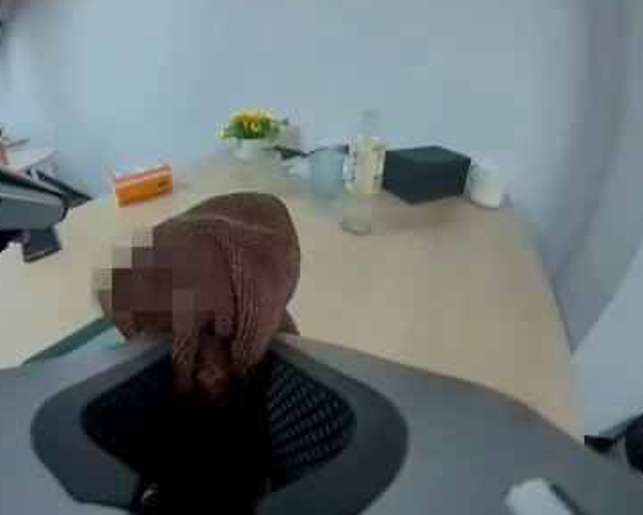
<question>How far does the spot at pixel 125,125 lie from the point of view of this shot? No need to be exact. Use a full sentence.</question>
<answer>The camera is separated from the spot at pixel 125,125 by 1.16 metres.</answer>
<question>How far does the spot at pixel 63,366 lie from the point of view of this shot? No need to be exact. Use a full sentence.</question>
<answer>The camera is separated from the spot at pixel 63,366 by 0.05 metres.</answer>
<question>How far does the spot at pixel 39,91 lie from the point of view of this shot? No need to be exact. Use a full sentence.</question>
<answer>The camera is separated from the spot at pixel 39,91 by 1.24 metres.</answer>
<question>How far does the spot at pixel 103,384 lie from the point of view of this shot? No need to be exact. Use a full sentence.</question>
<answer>The camera is separated from the spot at pixel 103,384 by 0.05 metres.</answer>
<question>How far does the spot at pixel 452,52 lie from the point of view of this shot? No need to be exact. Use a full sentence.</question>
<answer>The camera is separated from the spot at pixel 452,52 by 0.63 metres.</answer>
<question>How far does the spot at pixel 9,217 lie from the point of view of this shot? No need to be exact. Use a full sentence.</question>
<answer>The camera is separated from the spot at pixel 9,217 by 0.10 metres.</answer>
